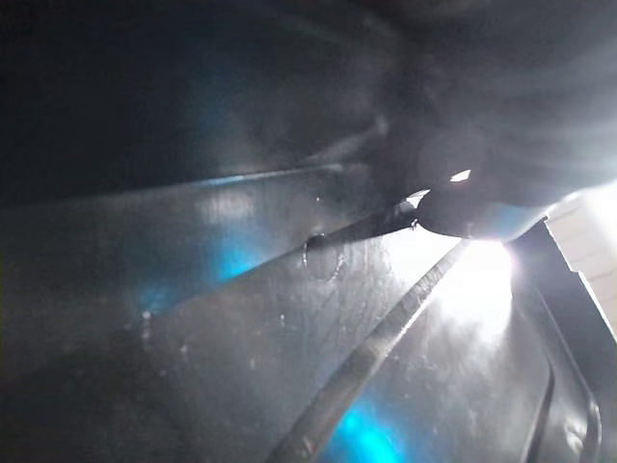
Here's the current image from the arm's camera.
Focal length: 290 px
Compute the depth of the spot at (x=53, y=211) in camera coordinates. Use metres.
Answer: It's 0.062 metres away.
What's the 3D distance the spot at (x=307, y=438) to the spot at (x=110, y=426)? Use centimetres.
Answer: Looks like 5.0 centimetres.
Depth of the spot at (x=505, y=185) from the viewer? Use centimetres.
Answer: 9.6 centimetres, roughly.
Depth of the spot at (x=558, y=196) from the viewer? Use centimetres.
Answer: The depth is 9.8 centimetres.
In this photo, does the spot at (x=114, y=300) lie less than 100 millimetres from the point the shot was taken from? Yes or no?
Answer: yes
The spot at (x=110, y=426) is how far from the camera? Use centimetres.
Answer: The spot at (x=110, y=426) sits about 6.4 centimetres away.
